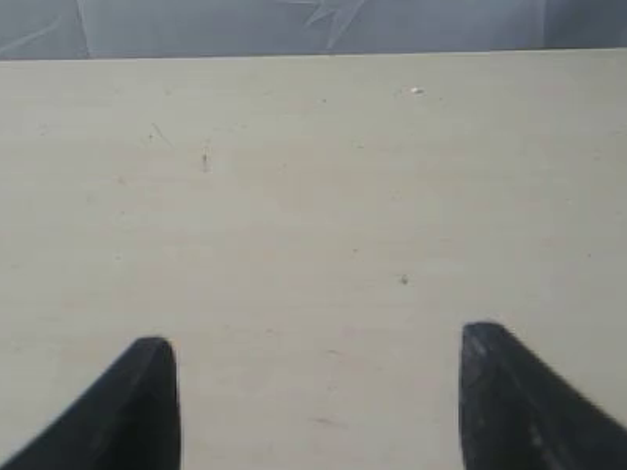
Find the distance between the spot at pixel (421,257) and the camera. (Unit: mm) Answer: 439
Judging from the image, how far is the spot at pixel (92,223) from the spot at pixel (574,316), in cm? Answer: 28.0
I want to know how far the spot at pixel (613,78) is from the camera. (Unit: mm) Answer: 629
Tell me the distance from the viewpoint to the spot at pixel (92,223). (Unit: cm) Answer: 47.2
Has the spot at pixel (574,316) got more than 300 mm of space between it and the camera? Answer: Yes
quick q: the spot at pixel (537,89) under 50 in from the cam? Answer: Yes
